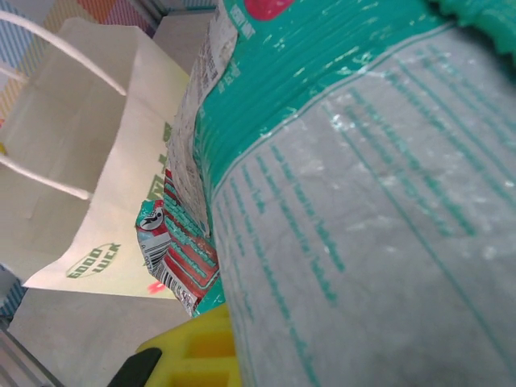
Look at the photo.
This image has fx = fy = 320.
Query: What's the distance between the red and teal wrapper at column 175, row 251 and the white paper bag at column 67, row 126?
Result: 28.8 cm
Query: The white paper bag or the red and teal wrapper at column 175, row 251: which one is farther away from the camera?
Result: The white paper bag
